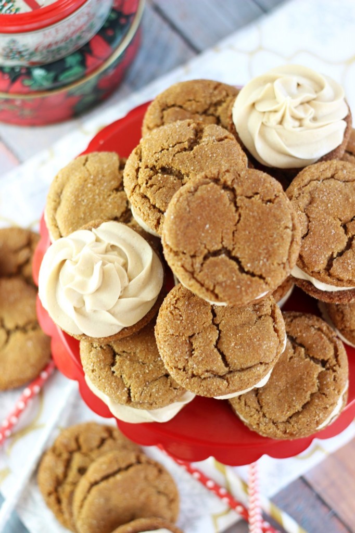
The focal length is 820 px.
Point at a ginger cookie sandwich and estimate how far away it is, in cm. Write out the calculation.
Pixel: (231, 236)
Endpoints: (162, 235), (300, 237)
Size in pixels = sqrt((300 - 162)^2 + (237 - 235)^2) = 138 px
Real size: about 6.0 cm
Distance from the camera = focal length * real size / size in pixels = 820 * 6.0 / 138 = 35.7 cm
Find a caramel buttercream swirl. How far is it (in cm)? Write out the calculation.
Pixel: (100, 280)
Endpoints: (40, 300), (159, 259)
Size in pixels = sqrt((159 - 40)^2 + (300 - 259)^2) = 126 px
Real size: about 6.2 cm
Distance from the camera = focal length * real size / size in pixels = 820 * 6.2 / 126 = 40.3 cm
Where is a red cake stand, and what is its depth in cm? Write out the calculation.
Pixel: (201, 413)
Endpoints: (86, 149), (246, 463)
Size in pixels = sqrt((246 - 86)^2 + (463 - 149)^2) = 352 px
Real size: about 19.1 cm
Distance from the camera = focal length * real size / size in pixels = 820 * 19.1 / 352 = 44.5 cm
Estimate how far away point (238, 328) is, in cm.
39.7
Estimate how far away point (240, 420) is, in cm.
43.8
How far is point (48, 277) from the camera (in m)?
0.411
